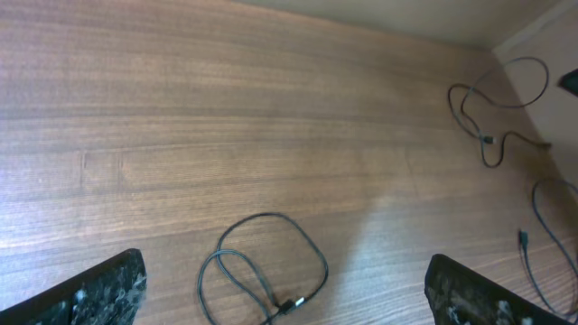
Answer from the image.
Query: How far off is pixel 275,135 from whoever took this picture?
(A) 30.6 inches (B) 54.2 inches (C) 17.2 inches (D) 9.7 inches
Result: C
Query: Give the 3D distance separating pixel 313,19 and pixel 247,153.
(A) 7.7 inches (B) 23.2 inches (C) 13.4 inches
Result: C
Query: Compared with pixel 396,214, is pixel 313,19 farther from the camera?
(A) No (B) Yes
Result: B
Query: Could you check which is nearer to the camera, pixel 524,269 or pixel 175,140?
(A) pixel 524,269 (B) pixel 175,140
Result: B
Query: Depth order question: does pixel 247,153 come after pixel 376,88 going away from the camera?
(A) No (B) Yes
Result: A
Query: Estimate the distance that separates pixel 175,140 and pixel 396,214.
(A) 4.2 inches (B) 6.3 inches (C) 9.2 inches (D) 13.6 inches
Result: D
